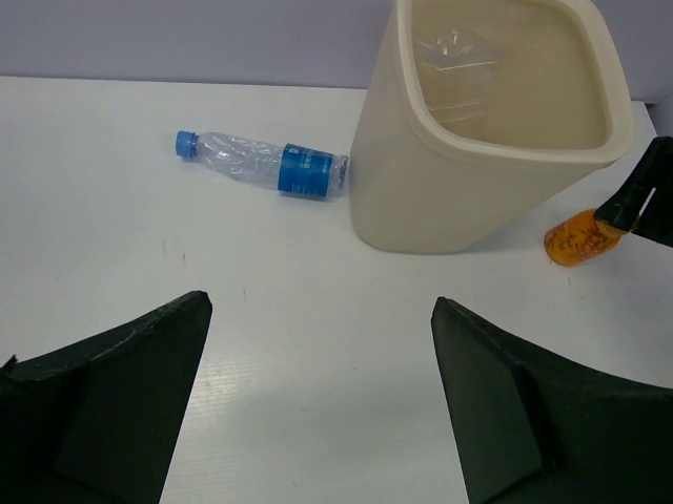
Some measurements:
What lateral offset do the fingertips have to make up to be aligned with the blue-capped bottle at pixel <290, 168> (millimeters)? Left 54 millimeters.
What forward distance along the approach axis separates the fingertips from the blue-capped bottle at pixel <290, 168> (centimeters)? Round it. 33 centimeters.
